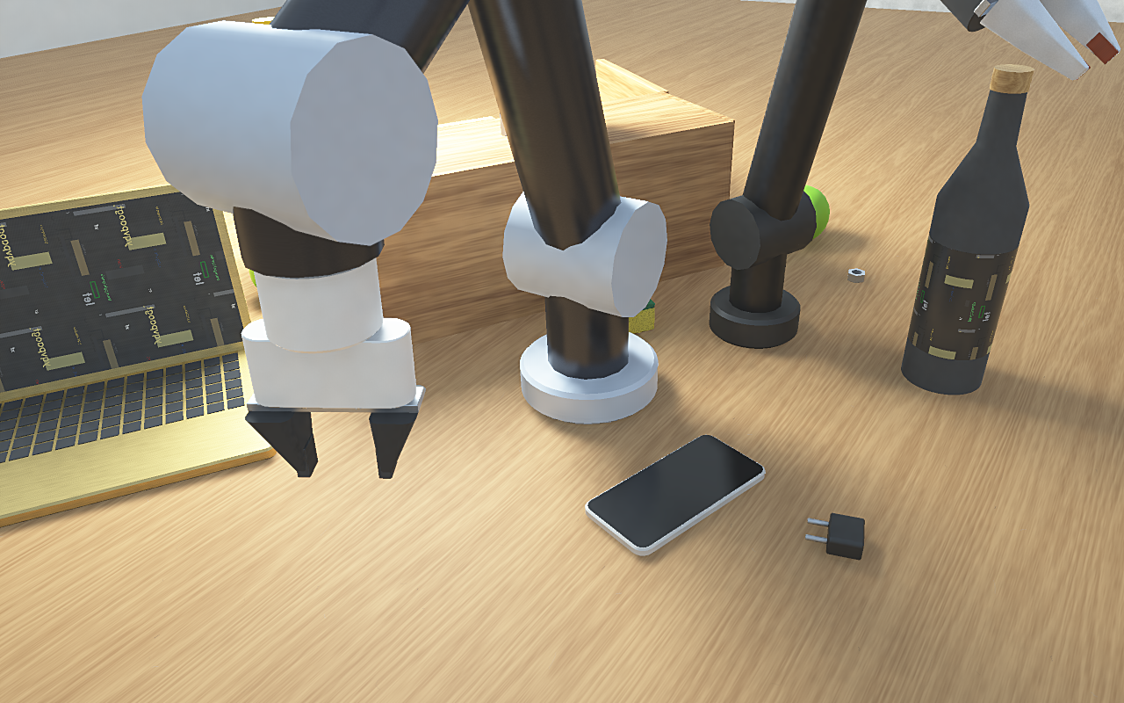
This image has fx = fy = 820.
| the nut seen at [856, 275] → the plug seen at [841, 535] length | 47.9 centimetres |
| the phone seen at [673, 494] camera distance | 68.1 centimetres |
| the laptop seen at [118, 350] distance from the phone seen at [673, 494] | 59.8 centimetres |
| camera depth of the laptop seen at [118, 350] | 86.0 centimetres |
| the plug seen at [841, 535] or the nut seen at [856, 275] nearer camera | The plug |
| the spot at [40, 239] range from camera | 80.8 centimetres |
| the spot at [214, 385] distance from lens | 84.2 centimetres |
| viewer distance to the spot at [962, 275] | 74.1 centimetres |
